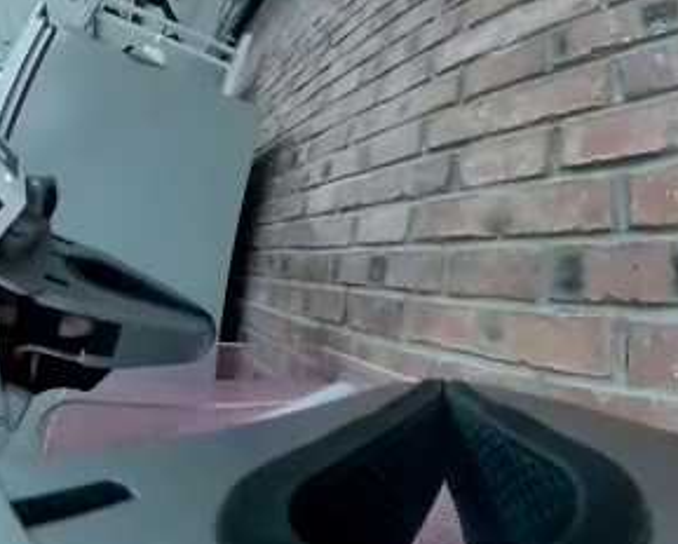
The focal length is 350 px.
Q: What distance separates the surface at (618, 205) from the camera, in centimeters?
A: 21.6 cm.
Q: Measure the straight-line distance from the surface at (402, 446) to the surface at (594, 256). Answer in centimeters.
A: 23.8 cm.
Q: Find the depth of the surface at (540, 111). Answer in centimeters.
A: 27.9 cm.
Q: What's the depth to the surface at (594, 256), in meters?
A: 0.232 m.
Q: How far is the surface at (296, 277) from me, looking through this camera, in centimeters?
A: 67.3 cm.
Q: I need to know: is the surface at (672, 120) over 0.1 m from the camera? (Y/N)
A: Y.
